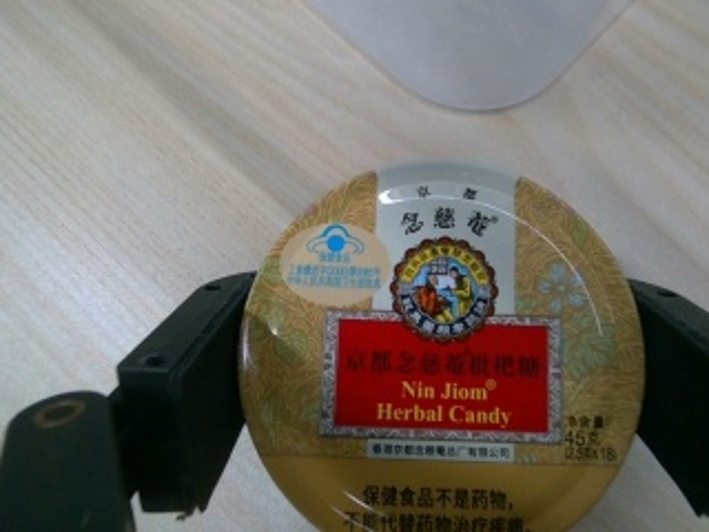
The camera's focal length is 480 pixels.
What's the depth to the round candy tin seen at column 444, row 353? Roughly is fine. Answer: 70 mm
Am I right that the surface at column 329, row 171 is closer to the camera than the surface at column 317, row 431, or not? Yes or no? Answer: no
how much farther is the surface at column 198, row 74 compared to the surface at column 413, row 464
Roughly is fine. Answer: 63 mm
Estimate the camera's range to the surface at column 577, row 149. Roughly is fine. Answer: 123 mm
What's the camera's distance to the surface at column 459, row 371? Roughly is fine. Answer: 70 mm
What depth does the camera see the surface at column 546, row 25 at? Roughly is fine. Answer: 128 mm
